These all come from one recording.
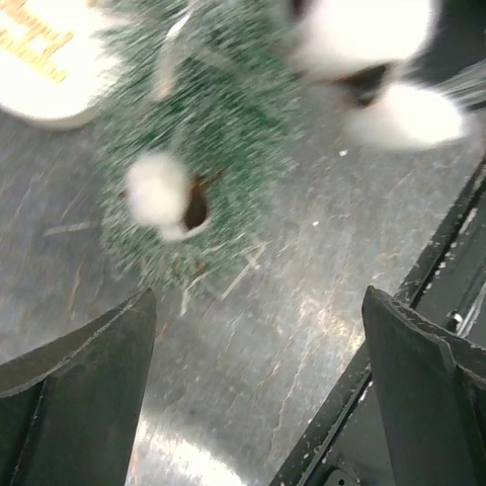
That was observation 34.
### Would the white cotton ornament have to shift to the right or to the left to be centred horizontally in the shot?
right

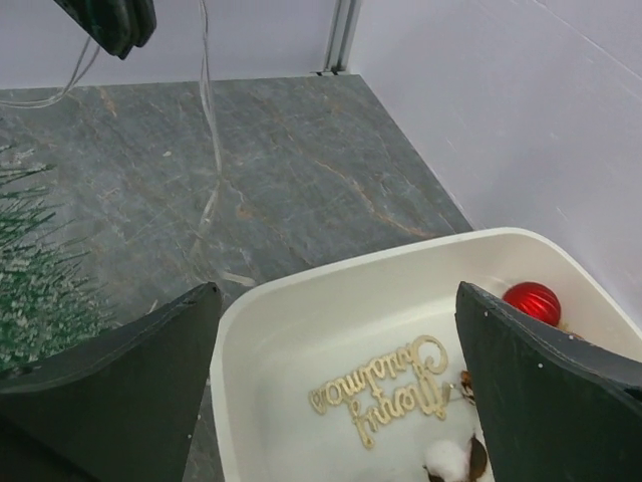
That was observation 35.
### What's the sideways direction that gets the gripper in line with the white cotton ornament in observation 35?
right

